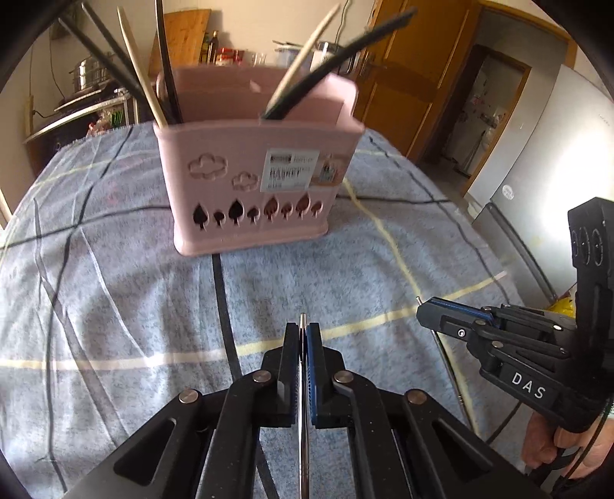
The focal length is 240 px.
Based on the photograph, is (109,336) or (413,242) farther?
(413,242)

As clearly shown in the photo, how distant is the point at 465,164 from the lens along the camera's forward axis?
9.392ft

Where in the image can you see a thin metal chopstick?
(303, 452)

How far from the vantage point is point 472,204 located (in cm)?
201.5

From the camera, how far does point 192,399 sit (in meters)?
0.064

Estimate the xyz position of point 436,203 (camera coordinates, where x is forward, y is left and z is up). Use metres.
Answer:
(0.329, -0.215, 0.106)

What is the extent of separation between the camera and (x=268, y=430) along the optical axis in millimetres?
116

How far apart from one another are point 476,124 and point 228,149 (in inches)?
155.20

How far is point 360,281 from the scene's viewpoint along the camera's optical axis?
0.199 m

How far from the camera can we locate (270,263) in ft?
0.627

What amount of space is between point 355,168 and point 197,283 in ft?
0.920

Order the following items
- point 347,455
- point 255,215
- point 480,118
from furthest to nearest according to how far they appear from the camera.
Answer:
point 480,118 → point 255,215 → point 347,455

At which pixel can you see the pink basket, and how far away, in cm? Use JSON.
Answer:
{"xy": [253, 184], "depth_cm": 15.5}

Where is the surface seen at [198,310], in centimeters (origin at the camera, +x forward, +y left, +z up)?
(15.3, 7.4, -2.9)

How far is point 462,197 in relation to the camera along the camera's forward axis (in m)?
2.268

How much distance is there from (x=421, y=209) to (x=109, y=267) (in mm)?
376

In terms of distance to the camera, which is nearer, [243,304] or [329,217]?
[243,304]

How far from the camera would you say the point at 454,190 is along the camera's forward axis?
2.322 metres

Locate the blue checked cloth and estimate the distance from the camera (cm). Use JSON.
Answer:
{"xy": [114, 307], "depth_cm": 13.3}

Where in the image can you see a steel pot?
(89, 75)

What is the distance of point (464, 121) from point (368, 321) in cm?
364.6
